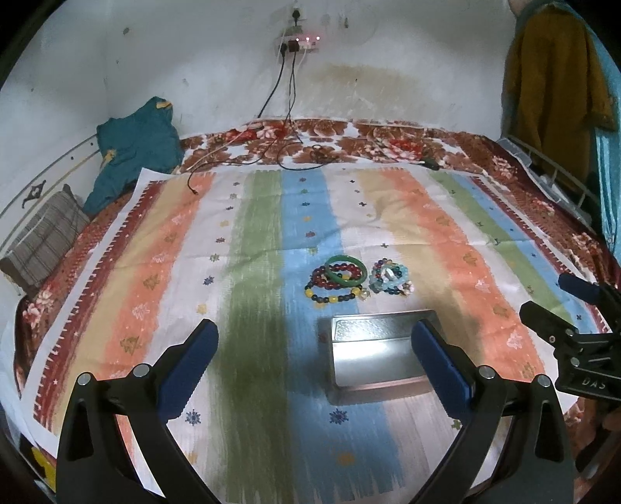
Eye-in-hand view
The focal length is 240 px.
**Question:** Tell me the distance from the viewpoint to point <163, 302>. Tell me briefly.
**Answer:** Along the camera's viewing axis, point <163, 302> is 33.8 cm out.

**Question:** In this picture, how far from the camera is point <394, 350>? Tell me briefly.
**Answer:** From where the picture was taken, point <394, 350> is about 29.1 cm away.

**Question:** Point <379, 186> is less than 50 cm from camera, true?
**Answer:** No

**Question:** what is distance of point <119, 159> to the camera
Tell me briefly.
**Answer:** The distance between the lens and point <119, 159> is 58.9 cm.

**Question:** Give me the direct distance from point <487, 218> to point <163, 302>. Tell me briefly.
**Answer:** Taking depth into account, point <487, 218> and point <163, 302> are 80.9 cm apart.

